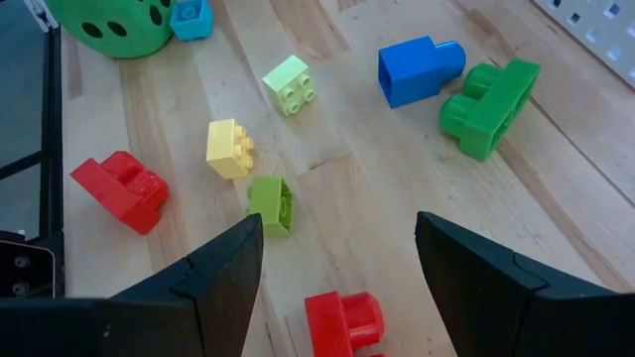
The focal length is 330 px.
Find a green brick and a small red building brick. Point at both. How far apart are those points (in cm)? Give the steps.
Green brick: at (479, 112), depth ≈ 19.9 cm
Small red building brick: at (126, 187), depth ≈ 22.2 cm
Offset across the image ≈ 23.6 cm
Depth offset = 22.2 − 19.9 = 2.3 cm
Total distance = √(offset across the image² + depth offset²) = √(23.6² + 2.3²) = 23.7 cm
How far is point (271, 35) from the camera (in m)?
0.307
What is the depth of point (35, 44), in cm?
36.8
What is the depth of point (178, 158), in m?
0.264
